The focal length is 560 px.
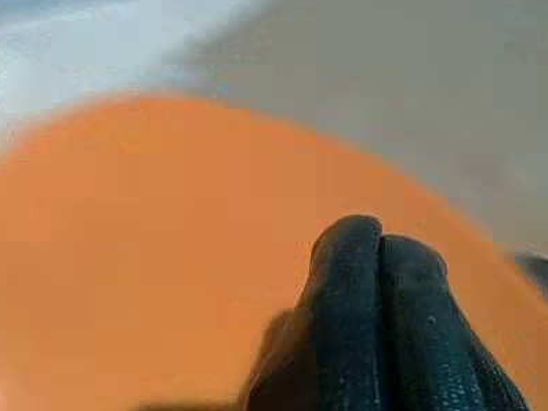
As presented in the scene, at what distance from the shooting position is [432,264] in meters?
0.080

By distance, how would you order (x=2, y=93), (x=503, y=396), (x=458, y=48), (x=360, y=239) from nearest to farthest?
(x=503, y=396), (x=360, y=239), (x=458, y=48), (x=2, y=93)

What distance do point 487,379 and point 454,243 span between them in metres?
0.098

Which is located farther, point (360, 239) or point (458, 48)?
point (458, 48)

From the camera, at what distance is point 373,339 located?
0.065m

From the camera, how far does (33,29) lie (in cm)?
36.0

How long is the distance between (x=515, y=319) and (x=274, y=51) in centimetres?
18.7

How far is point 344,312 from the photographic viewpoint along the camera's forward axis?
0.224 ft

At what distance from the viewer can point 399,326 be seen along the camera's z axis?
0.066m

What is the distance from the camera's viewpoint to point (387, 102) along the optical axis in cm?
22.6

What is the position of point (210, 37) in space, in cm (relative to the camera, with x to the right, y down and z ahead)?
(-3.3, -9.0, 30.3)

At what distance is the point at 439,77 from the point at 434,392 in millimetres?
197

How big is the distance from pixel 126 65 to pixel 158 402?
21.0cm

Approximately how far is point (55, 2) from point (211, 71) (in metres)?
0.170

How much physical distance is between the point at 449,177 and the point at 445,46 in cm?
9.1

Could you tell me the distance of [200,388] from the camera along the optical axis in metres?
0.137

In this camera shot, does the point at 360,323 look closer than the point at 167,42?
Yes

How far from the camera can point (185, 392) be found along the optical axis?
0.137 meters

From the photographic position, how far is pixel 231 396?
13.4 cm

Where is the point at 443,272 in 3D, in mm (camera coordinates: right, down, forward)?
(25, 10, 80)

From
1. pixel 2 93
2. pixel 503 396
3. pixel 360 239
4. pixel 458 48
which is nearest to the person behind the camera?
pixel 503 396

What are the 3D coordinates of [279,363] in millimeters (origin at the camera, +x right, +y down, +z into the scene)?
(1, 19, 67)
